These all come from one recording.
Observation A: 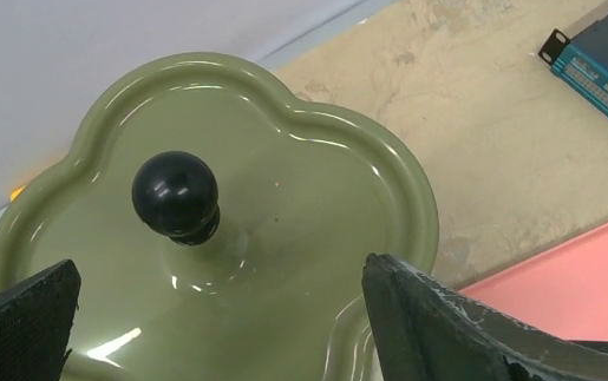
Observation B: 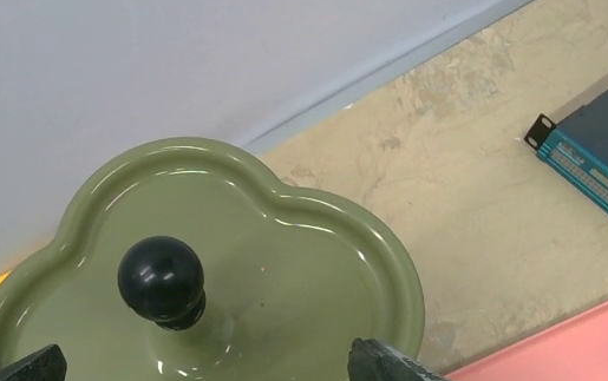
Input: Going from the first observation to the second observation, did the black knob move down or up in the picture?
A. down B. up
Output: A
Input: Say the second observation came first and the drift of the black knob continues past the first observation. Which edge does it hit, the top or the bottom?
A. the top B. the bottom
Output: A
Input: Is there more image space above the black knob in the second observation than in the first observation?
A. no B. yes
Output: B
